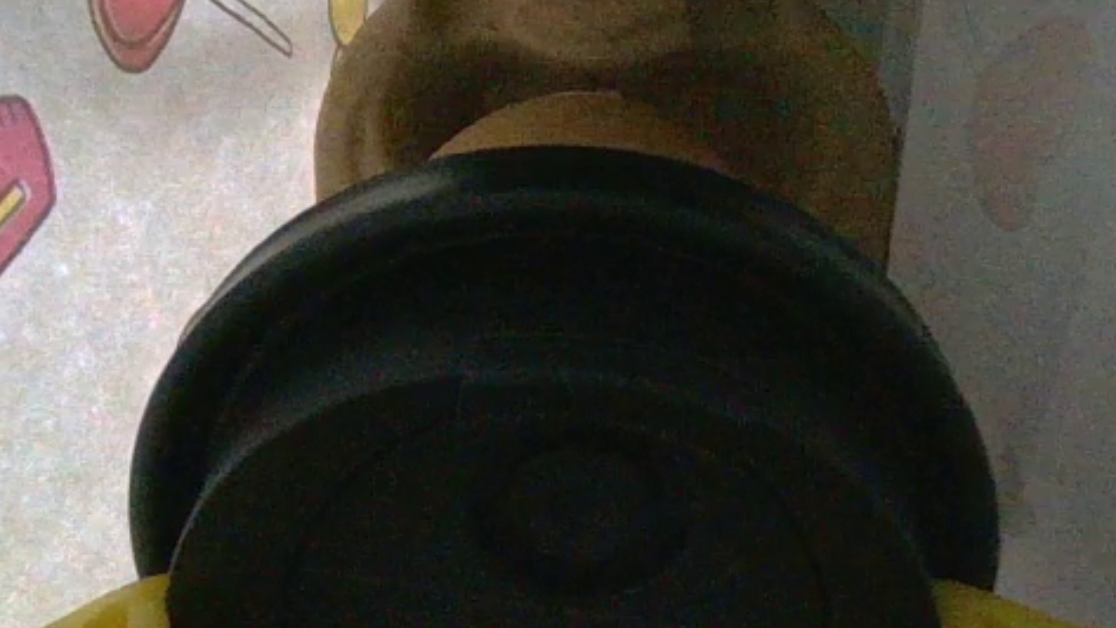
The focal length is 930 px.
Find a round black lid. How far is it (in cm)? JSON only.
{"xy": [558, 482], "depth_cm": 7.5}
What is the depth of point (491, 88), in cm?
17.3
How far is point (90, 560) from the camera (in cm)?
11.3
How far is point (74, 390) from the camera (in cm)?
10.9
